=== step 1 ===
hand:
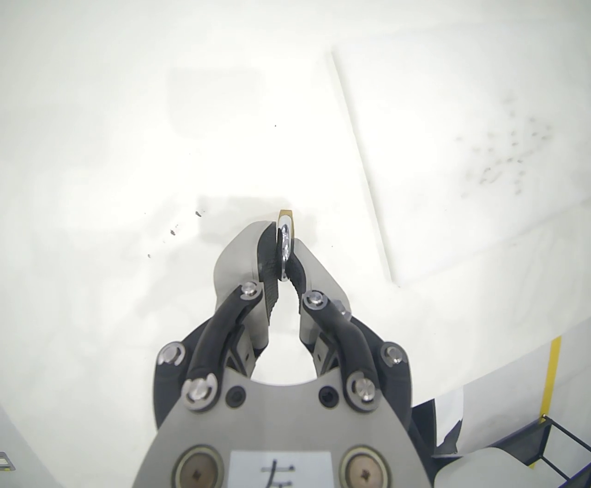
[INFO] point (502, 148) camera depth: 0.19 m
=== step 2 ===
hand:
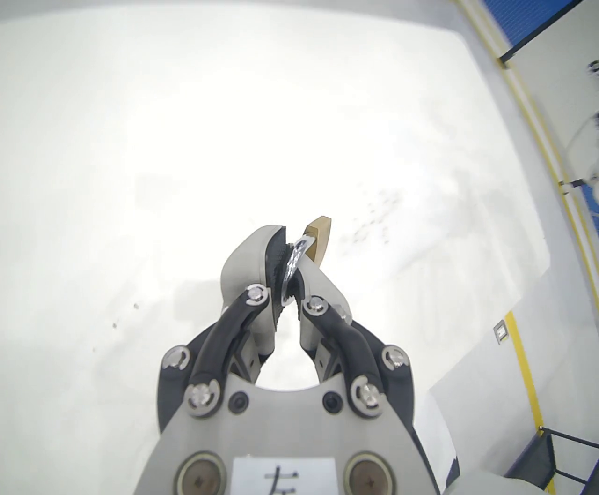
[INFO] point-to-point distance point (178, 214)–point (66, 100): 0.16 m
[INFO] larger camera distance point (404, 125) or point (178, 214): point (404, 125)
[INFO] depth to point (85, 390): 0.18 m
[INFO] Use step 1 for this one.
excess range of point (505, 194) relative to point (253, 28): 0.05 m
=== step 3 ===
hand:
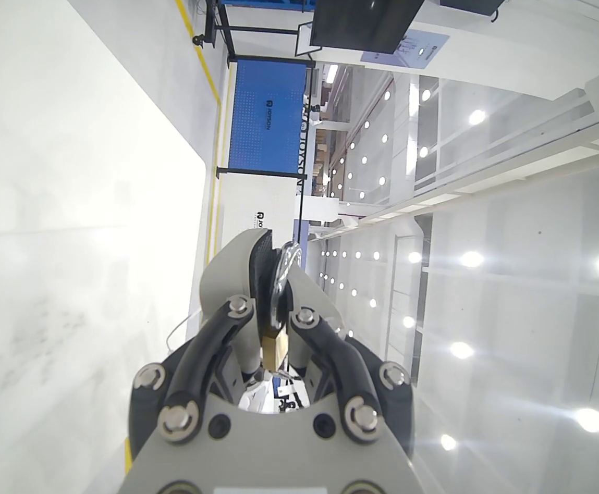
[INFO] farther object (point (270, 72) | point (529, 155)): point (529, 155)
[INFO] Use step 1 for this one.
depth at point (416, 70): 0.17 m
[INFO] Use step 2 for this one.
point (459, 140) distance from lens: 0.40 m
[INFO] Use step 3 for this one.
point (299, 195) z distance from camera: 3.64 m
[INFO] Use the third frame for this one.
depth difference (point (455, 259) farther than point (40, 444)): 5.11 m
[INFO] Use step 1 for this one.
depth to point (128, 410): 0.19 m
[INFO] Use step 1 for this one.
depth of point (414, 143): 0.18 m
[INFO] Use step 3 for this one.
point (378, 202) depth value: 7.05 m
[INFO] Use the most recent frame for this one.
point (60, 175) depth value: 0.23 m
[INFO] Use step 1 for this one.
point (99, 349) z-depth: 0.17 m
